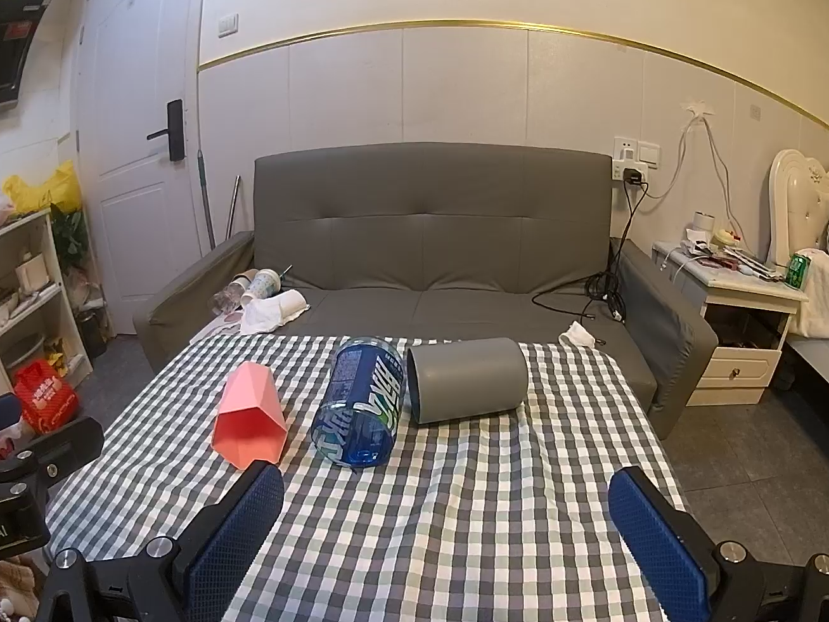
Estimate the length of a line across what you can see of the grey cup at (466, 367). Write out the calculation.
True size ≈ 7.0 cm
Edge pixels: (464, 340), (472, 418)
Size in pixels = √((472 − 464)² + (418 − 340)²) = 78 px
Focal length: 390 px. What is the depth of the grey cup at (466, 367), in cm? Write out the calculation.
Depth = focal length × true size / size in pixels = 390 × 7.0 / 78 = 35.0 cm
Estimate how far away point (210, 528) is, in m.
0.070
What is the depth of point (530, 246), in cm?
112.5
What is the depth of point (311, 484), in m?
0.289
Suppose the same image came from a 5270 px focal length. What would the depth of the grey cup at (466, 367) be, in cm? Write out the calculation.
Depth = focal length × true size / size in pixels = 5270 × 7.0 / 78 = 472.9 cm
